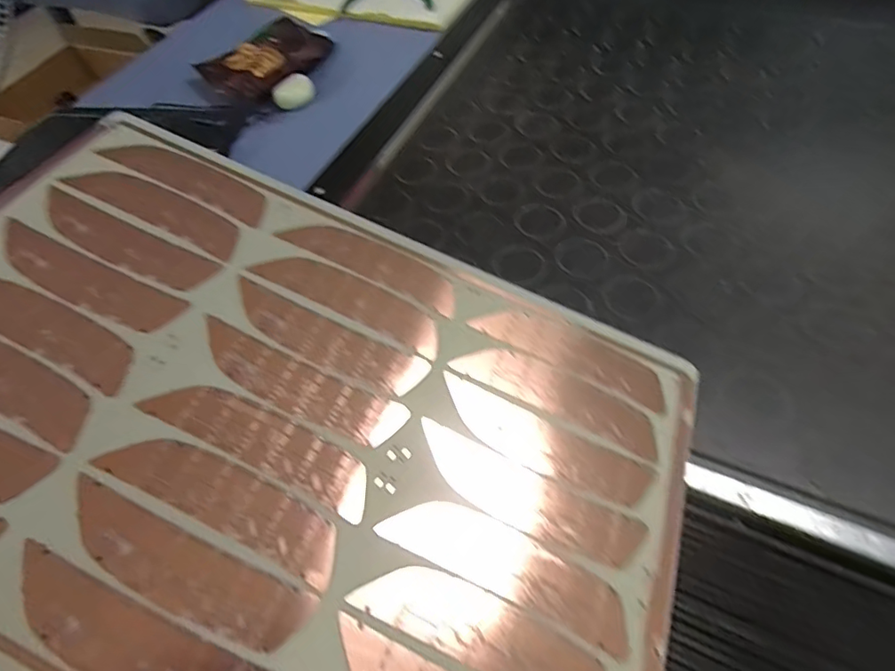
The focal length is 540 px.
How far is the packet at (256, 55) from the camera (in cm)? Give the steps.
Edge pixels: (215, 92), (322, 32)
True size ≈ 15.6 cm
Size in the image = √((322 - 215)² + (92 - 32)²) = 123 px
Distance = focal length · true size / size in the image = 540 · 15.6 / 123 = 68.5 cm
